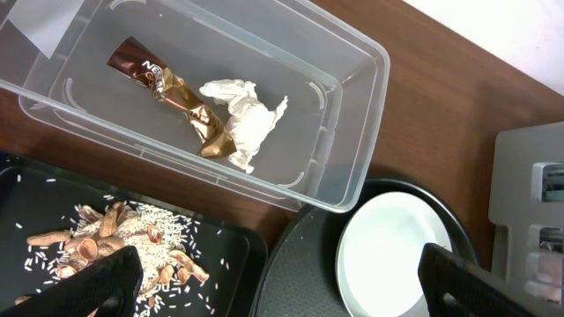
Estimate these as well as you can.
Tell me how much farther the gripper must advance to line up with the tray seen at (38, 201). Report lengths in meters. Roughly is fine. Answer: 0.15 meters
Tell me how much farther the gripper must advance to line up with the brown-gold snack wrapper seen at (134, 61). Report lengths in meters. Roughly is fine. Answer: 0.22 meters
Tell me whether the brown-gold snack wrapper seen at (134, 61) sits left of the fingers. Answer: yes
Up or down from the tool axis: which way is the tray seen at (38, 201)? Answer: down
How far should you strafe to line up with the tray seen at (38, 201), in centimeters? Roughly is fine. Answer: left 23 centimeters
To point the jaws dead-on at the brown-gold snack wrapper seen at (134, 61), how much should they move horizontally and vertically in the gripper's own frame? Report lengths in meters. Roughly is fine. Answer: left 0.14 meters and up 0.04 meters
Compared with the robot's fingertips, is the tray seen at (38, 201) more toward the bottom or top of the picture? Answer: top
